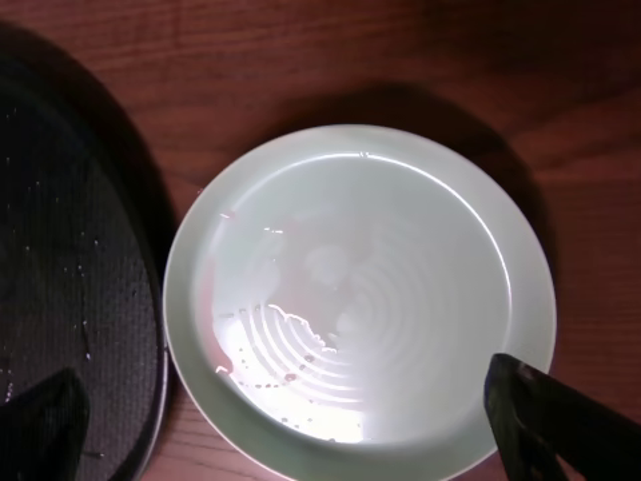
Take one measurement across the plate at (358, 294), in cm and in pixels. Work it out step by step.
Physical size ≈ 18.8 cm
Opposite edges: (166, 302), (554, 302)
Apparent size = 554 - 166 = 388 px
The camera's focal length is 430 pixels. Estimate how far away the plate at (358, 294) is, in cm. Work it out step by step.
Depth = focal length · physical size / apparent size = 430 · 18.8 / 388 = 20.8 cm
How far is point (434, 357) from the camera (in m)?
0.221
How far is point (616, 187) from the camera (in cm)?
19.9
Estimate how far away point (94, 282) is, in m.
0.272
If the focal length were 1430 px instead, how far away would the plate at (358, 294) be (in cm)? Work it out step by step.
Depth = focal length · physical size / apparent size = 1430 · 18.8 / 388 = 69.3 cm
